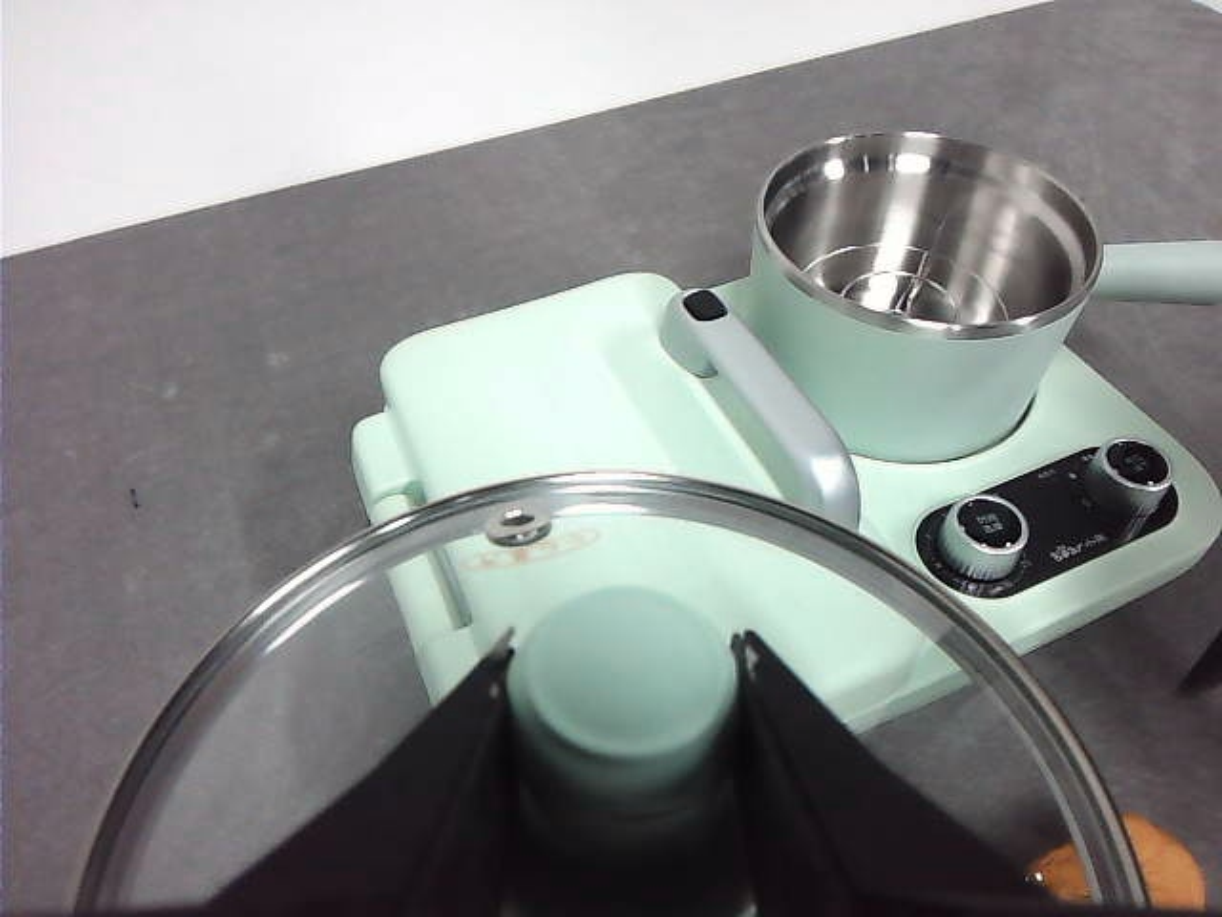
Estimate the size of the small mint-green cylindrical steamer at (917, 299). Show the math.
Physical size ≈ 14.2 cm
Edge pixels: (753, 262), (1066, 333)
Size in pixels = √((1066 - 753)² + (333 - 262)²) = 321 px
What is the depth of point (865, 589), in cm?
18.3
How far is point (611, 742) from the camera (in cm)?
9.9
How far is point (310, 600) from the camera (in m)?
0.174
